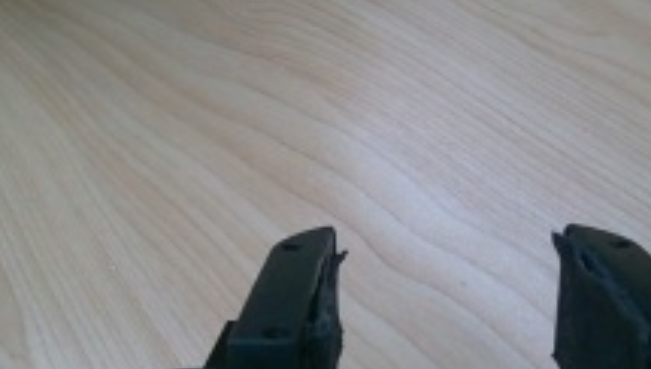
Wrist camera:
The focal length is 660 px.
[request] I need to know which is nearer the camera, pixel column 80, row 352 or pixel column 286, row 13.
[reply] pixel column 80, row 352
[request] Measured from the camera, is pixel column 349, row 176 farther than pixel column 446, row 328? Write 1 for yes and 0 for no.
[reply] 1
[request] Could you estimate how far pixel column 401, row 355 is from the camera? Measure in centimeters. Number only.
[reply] 19.1
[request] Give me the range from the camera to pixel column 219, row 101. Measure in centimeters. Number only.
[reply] 27.3
